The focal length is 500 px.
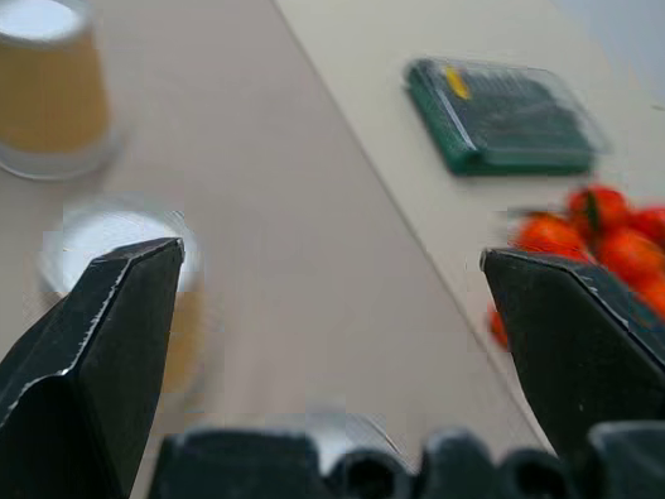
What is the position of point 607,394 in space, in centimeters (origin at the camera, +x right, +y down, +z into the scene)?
(3.7, 2.0, 7.0)

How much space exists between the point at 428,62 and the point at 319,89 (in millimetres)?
100

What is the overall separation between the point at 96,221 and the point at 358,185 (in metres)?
0.236

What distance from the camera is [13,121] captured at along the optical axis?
240mm

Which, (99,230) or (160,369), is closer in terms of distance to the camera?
(160,369)

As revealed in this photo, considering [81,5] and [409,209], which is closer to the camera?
[81,5]

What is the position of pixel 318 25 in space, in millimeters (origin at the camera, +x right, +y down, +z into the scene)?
(-14, -226, 489)

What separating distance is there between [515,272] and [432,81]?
36.7 centimetres

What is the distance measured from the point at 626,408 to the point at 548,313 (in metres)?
0.019

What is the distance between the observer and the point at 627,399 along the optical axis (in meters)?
0.067

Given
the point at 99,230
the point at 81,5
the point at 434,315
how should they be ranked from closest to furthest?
the point at 99,230 → the point at 81,5 → the point at 434,315

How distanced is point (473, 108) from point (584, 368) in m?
0.389

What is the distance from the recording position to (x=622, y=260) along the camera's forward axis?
0.355 m

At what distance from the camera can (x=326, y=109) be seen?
0.431 m

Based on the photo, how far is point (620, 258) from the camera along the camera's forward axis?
0.356m

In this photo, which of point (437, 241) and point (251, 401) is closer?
point (251, 401)

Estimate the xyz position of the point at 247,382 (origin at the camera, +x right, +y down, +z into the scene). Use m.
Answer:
(-0.045, 0.070, 0.260)

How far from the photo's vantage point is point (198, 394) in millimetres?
247

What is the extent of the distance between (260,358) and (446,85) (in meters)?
0.296

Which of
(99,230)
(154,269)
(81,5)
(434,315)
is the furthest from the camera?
(434,315)

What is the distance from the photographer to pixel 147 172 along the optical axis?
0.318 meters

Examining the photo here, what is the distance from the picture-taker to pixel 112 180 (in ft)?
0.998

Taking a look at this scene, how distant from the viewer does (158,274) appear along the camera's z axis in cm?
8.5
